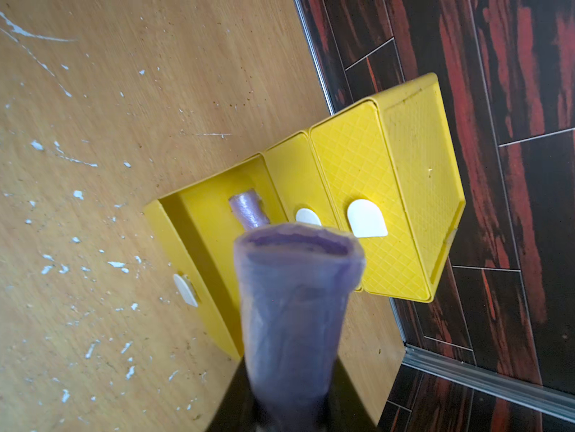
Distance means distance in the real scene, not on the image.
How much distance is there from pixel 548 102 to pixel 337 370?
49.6cm

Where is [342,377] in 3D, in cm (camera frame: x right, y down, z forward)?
(1.7, 4.5, 7.4)

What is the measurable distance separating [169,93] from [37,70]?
0.120m

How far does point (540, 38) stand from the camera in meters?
0.337

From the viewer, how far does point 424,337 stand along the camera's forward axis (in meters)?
0.672

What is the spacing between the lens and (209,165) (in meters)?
0.333

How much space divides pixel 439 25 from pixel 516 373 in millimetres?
685

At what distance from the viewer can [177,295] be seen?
289 millimetres

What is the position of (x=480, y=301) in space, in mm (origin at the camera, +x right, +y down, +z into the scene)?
(417, 173, 534)

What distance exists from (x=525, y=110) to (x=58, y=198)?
611 millimetres

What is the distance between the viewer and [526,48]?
0.348 meters

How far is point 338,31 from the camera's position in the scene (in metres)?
0.508

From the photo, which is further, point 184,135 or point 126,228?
point 184,135

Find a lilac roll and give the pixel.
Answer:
[294, 318]

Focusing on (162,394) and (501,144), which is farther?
(501,144)

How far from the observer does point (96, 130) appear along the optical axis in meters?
0.247

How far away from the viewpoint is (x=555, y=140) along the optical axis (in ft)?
1.197

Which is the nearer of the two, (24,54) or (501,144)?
(24,54)
